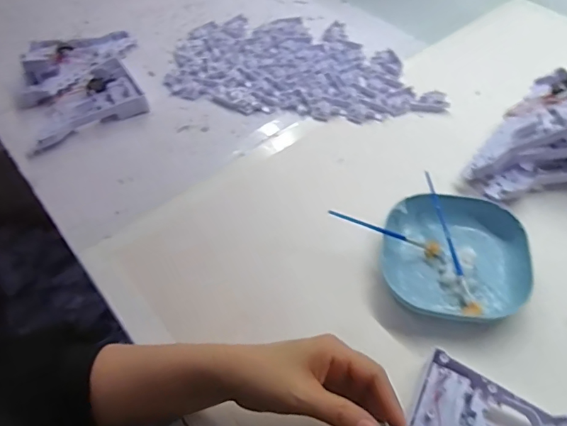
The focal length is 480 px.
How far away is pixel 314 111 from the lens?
65.2 centimetres

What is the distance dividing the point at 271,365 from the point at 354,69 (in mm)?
485

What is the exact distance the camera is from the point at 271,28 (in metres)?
0.784

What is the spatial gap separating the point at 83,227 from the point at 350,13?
56.6 cm

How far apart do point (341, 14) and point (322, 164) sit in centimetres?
36.2

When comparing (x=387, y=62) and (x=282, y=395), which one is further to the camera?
(x=387, y=62)

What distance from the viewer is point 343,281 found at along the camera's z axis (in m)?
0.501

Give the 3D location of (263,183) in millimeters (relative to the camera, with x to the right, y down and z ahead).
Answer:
(-24, -36, 586)

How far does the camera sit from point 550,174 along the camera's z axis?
1.721 ft

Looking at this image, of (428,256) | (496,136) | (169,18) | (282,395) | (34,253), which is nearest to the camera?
(282,395)

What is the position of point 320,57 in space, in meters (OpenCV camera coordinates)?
(0.057, -0.235, 0.724)

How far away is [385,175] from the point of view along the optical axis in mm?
579

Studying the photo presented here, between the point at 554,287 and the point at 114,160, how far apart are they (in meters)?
0.533

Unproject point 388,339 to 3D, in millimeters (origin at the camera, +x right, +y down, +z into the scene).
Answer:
(101, 120, 454)

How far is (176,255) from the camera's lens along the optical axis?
528 mm

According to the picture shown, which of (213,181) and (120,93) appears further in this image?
(120,93)

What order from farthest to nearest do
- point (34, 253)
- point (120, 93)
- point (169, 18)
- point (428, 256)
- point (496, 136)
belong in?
point (34, 253), point (169, 18), point (120, 93), point (496, 136), point (428, 256)

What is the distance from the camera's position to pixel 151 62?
30.14 inches

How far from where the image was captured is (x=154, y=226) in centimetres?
55.5

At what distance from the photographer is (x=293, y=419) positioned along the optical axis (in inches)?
16.23

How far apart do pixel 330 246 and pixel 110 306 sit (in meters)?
0.233

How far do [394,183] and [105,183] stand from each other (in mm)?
355

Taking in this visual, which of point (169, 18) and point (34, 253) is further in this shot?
point (34, 253)
